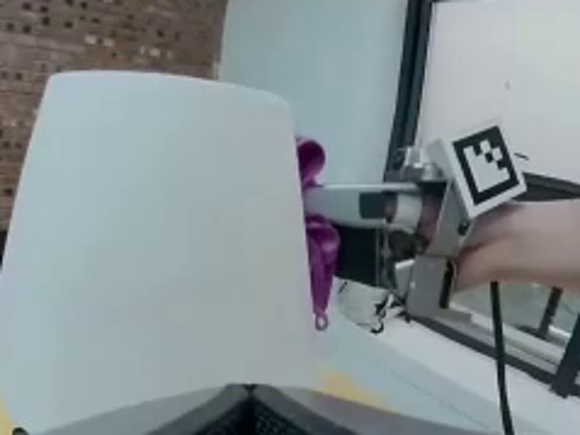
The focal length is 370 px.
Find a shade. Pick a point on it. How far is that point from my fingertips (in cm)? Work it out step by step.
Where the fingertips would meet: at (269, 373), depth ≈ 11.0 cm
Shade: at (156, 273), depth ≈ 15.2 cm
Ahead = object depth - fingertip depth = 15.2 - 11.0 = 4.2 cm
Right of the fingertips ≈ -4.5 cm
Down from the fingertips ≈ -2.4 cm
Total distance = √(ahead² + right² + down²) = √(4.2² + (-4.5)² + (-2.4)²) = 6.6 cm
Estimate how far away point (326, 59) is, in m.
1.580
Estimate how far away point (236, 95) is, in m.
0.167
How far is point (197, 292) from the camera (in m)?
0.156
